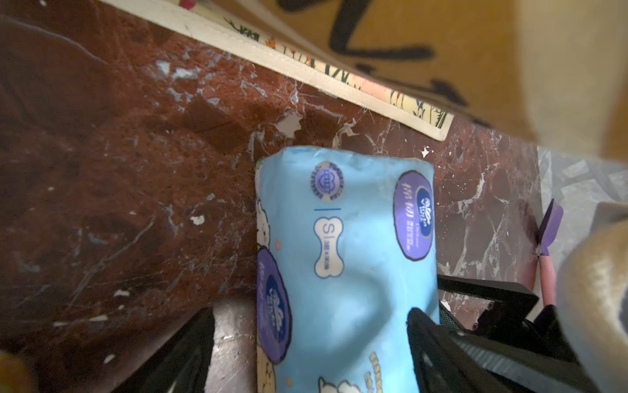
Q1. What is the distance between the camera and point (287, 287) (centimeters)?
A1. The depth is 9.1 centimeters.

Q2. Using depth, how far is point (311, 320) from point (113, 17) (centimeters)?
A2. Somewhere around 15.2 centimeters.

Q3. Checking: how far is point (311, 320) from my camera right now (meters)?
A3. Somewhere near 0.087 meters.

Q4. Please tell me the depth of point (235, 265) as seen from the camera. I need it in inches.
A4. It's roughly 4.9 inches from the lens.

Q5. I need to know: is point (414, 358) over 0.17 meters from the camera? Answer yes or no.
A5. No

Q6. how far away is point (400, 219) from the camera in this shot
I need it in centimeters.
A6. Maybe 11.0 centimeters.

